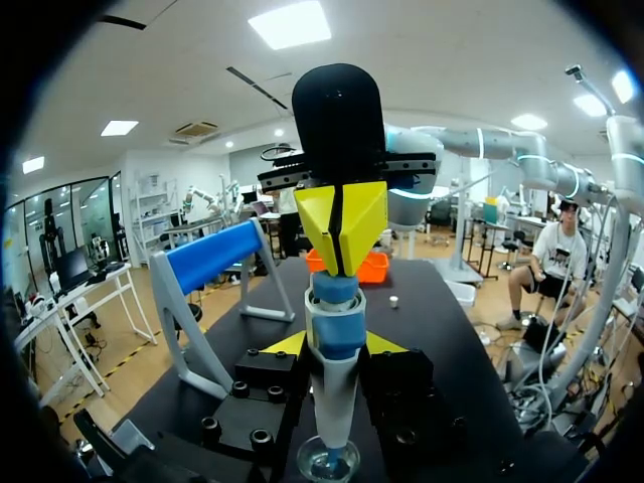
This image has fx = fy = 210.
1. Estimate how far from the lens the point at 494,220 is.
211.1 cm
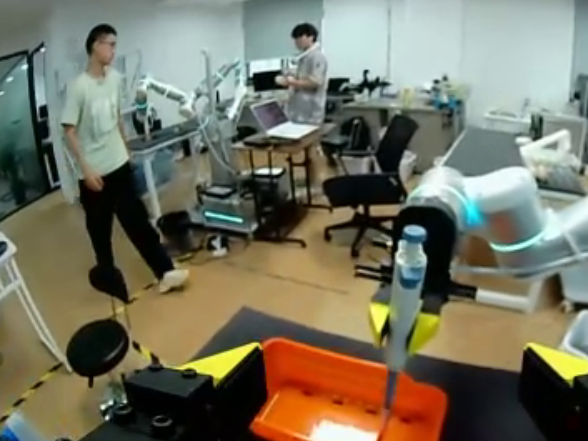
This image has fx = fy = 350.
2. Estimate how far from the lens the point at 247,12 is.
553.8 cm
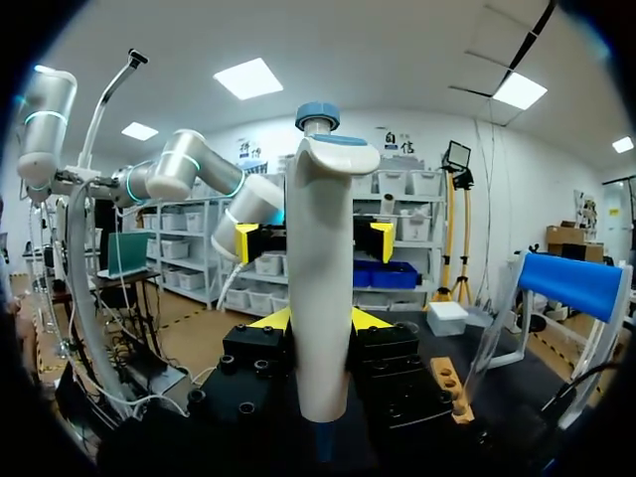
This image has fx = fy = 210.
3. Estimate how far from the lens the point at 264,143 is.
264.1 cm
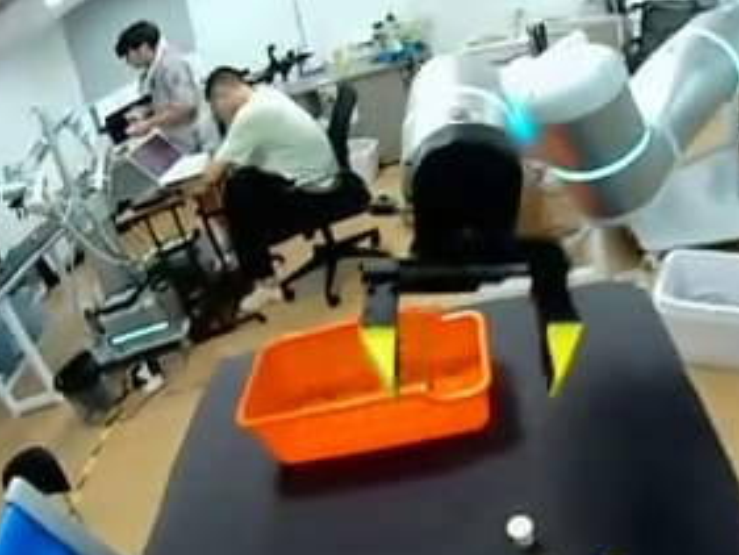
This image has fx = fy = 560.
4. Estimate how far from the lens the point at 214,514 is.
62.8 cm
